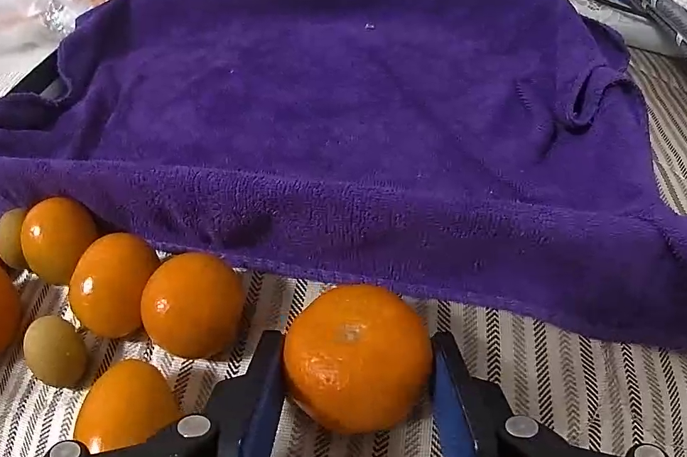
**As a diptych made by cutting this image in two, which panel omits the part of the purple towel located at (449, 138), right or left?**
Left

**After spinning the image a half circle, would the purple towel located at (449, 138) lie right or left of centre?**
Left

